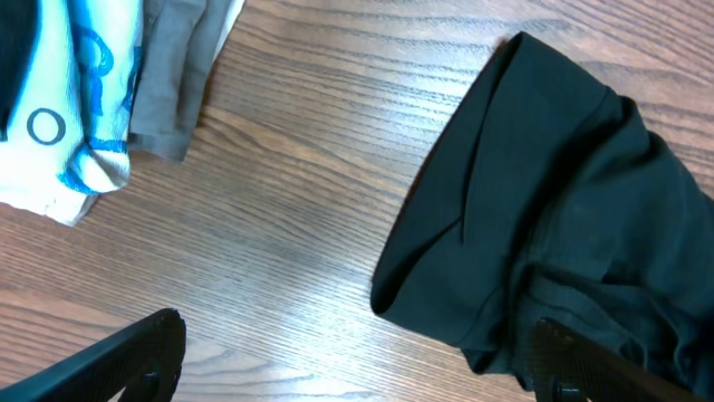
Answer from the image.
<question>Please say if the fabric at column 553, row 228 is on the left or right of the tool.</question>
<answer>Right, no doubt.</answer>
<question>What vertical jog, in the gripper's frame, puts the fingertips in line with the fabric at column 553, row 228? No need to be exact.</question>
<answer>It's 4 cm down in the gripper's frame.</answer>
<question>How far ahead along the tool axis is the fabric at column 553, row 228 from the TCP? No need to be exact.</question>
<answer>13 cm or so.</answer>
